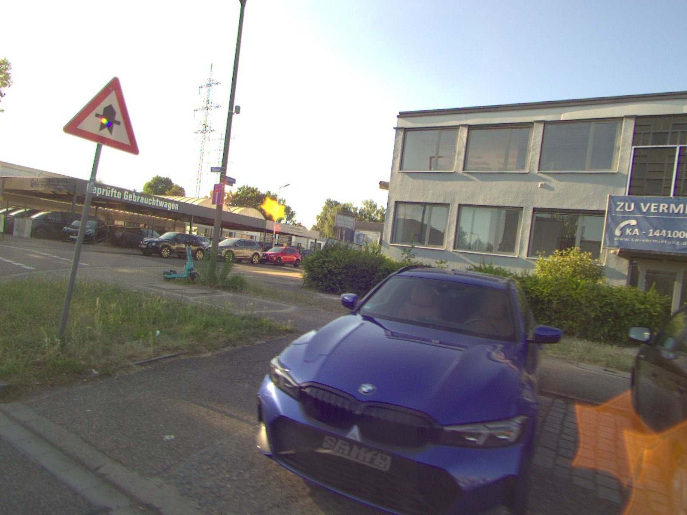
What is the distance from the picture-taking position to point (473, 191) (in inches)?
678

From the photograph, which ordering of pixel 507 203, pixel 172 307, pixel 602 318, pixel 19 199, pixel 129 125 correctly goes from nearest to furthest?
pixel 129 125
pixel 172 307
pixel 602 318
pixel 507 203
pixel 19 199

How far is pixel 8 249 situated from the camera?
18.0 metres

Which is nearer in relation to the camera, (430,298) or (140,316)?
(430,298)

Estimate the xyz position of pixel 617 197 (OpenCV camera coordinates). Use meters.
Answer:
(9.37, -1.97, 14.77)

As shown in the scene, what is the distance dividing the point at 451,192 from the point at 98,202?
102 feet

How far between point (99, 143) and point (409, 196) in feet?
49.4

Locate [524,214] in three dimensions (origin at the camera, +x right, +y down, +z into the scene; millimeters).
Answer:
(6832, -1550, 16224)

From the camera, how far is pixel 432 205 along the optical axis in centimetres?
1820

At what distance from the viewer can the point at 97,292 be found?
862cm

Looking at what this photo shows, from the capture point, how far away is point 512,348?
10.3ft

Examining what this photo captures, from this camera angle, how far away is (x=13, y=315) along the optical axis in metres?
5.40

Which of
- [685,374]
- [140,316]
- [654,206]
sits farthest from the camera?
[654,206]

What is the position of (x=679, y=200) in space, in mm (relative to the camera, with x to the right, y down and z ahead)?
(10813, -1772, 13904)

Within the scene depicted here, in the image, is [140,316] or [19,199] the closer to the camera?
[140,316]

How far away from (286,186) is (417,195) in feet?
70.5

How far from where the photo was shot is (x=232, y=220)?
41.2m

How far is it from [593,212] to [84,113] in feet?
51.8

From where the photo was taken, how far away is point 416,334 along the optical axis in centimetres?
377

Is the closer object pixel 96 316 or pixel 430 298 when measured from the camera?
pixel 430 298

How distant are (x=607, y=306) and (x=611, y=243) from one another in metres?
5.46

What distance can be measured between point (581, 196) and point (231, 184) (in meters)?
12.1

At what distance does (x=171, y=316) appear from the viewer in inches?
277
